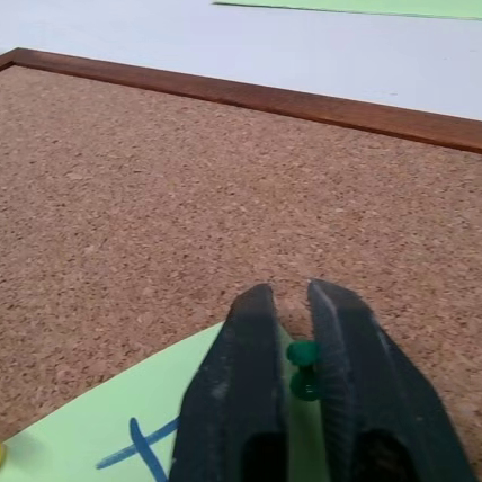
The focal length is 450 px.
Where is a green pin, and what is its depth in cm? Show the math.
Location: (301, 369)
Edge pixels: (301, 339), (304, 400)
Apparent span = √((304 − 301)² + (400 − 339)²) = 61 px
Actual span ≈ 1.3 cm
Distance from the camera = focal length × actual span ÷ apparent span = 450 × 1.3 ÷ 61 = 9.6 cm
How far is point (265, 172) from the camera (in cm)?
15.8
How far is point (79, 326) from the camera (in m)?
0.118
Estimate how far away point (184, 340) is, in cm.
11.0
